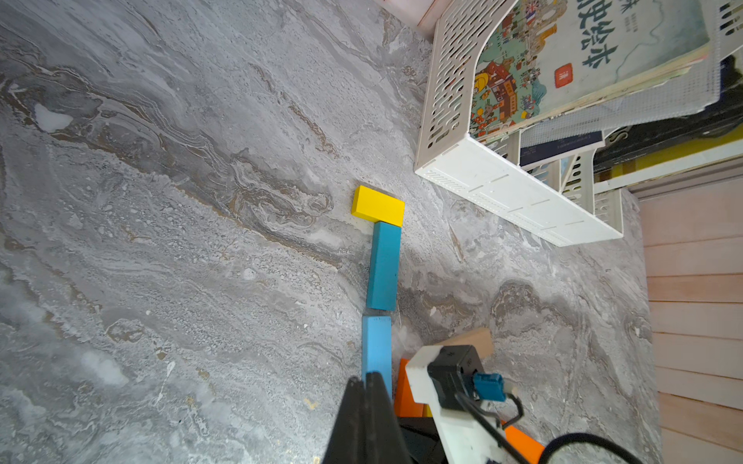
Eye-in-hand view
Would a 2 centimetres slot accommodate the yellow block at (x=377, y=205) widthwise? True or false?
Answer:
false
How much distance lies between the light blue block at (x=376, y=345) and the teal block at (x=384, y=267), point to point? (Unit: centimetres) Just the number.
Answer:
7.5
how long is the yellow block at (x=377, y=205) actually, not in the image
(Unit: centimetres) Just the number.
Answer:
6.2
